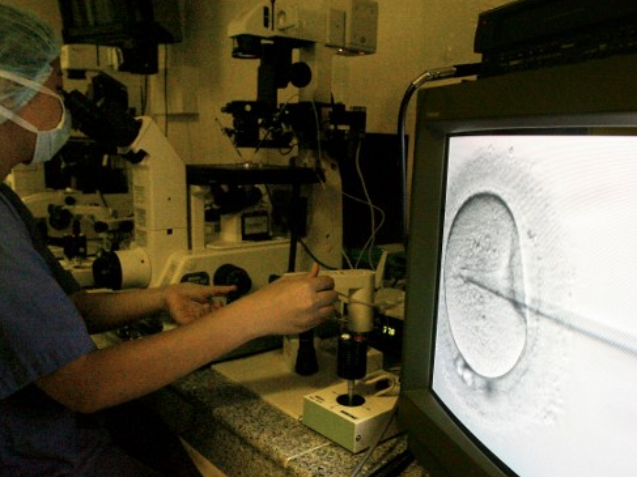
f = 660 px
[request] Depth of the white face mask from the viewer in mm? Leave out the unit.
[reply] 1119
